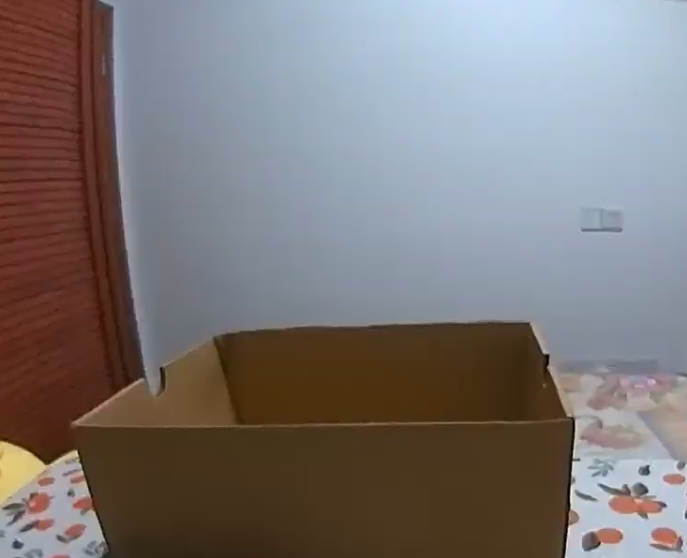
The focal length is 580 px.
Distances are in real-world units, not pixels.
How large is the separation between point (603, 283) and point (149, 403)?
2.027m

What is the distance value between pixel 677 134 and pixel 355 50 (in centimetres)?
127.4

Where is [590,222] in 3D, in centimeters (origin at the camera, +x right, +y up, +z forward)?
(92.9, 25.1, 207.1)

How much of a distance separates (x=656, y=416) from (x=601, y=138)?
1.232 m

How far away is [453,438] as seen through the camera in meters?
0.280

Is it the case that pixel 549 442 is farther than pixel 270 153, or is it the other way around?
pixel 270 153

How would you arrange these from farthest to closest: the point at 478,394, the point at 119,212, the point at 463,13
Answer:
the point at 119,212 > the point at 463,13 > the point at 478,394

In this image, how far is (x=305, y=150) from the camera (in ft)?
7.350

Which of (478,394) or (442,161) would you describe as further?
(442,161)

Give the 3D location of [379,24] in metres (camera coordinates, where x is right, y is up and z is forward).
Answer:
(0.115, 1.013, 2.121)

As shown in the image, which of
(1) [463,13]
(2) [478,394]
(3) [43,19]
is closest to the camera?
(2) [478,394]

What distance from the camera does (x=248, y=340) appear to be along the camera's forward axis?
1.805 feet

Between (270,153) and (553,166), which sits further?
(270,153)

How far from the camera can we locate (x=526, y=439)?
27.3 centimetres

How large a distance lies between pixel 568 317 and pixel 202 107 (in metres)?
1.696

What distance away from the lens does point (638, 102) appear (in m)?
1.967

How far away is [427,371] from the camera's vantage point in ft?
1.685

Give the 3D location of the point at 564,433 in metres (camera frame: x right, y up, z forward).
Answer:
(0.112, -0.075, 0.269)

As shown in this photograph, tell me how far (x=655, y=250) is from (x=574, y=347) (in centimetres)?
51.8

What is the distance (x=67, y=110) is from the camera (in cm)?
126.7

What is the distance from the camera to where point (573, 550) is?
338 millimetres

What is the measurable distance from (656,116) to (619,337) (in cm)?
90.8

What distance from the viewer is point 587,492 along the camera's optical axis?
0.412 m
